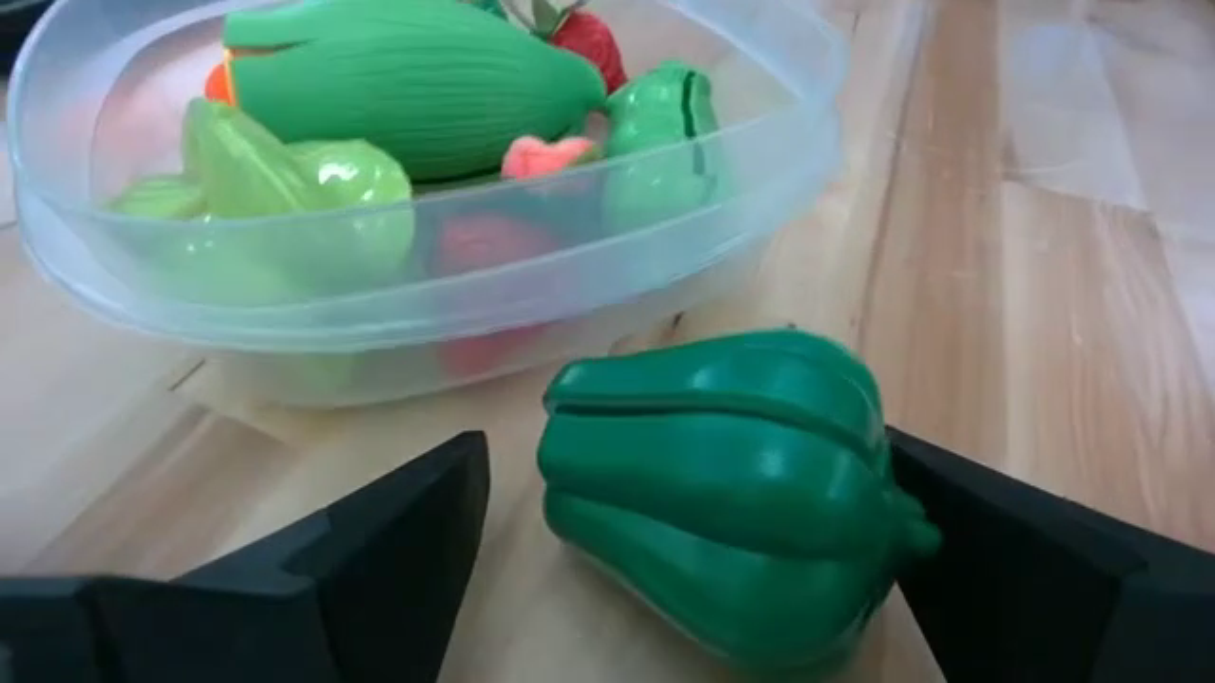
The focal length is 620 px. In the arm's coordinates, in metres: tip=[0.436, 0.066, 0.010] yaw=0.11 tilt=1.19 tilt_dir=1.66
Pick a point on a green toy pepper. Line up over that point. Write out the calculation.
Green toy pepper: at (712, 496)
Where the gripper would land: (670, 455)
Gap right in the picture ≈ 0.002 m
Gap up in the picture ≈ -0.022 m
Picture right, in the arm's axes = (cos(yaw), sin(yaw)) = (cos(0.11), sin(0.11)) = (0.994, 0.110)
Picture up, in the arm's axes = (-sin(yaw), cos(yaw)) = (-0.110, 0.994)
Move = gap right × picture right + gap up × picture up = 0.002 × (0.994, 0.110) + (-0.022) × (-0.110, 0.994) = (0.004, -0.022) m
New position = tip + move = (0.436, 0.066) + (0.004, -0.022) = (0.440, 0.044) m
Distance to move = √(0.004² + (-0.022)²) = 0.022 m
Already lined up (within 0.02 m)? 0.022 ≥ 0.02, so no
